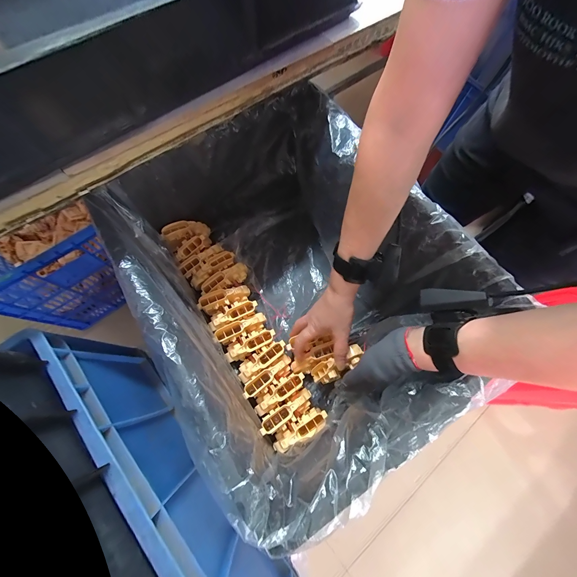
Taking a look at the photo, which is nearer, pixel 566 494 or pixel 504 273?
pixel 504 273

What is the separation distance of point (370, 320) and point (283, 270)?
0.220 meters

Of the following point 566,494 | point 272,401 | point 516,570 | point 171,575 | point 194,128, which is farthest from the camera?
point 566,494

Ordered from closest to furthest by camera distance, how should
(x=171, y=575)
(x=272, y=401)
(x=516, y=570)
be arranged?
(x=171, y=575) < (x=272, y=401) < (x=516, y=570)

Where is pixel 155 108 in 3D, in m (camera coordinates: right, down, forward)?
(-0.158, -0.214, 0.294)

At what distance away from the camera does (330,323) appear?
0.375 metres

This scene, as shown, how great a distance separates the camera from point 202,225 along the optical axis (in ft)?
1.807

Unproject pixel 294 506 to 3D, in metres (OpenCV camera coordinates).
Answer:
(0.006, 0.227, 0.258)

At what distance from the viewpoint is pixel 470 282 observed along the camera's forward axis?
338 millimetres

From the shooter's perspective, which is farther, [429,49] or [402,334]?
[402,334]

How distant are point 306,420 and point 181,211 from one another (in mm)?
461

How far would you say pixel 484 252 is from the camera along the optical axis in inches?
12.84

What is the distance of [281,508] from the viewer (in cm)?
25.1

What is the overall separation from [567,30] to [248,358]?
49.9cm

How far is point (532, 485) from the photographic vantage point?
793 mm

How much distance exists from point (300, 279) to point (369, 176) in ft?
1.010

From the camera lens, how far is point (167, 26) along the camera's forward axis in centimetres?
24.0

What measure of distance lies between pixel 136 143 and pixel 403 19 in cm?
30.1

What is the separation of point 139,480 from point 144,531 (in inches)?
2.24

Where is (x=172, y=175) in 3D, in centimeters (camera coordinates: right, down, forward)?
(-20.1, -19.7, 43.1)

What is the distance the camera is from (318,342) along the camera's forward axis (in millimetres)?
452

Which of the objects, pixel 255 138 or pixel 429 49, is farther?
pixel 255 138

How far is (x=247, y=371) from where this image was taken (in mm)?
443
